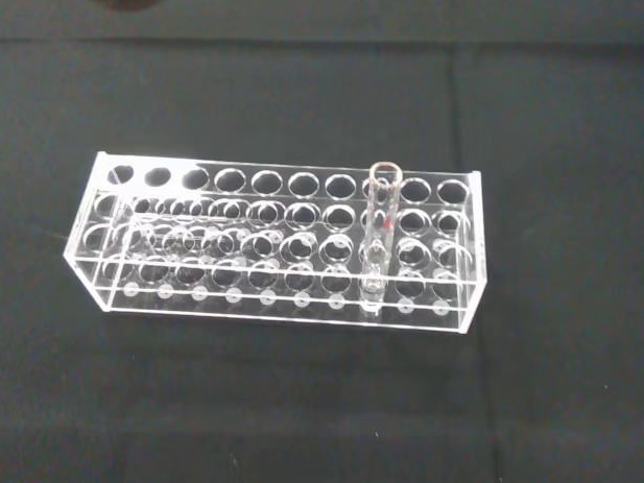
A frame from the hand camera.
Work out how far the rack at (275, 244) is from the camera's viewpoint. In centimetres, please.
41.6 cm

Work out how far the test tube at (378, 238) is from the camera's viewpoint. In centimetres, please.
37.5 cm

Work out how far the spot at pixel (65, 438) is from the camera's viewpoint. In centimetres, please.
39.6 cm

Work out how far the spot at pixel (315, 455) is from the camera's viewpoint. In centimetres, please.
38.8 cm

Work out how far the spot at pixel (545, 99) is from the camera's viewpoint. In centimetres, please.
54.5 cm

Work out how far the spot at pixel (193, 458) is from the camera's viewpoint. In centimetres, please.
38.8 cm

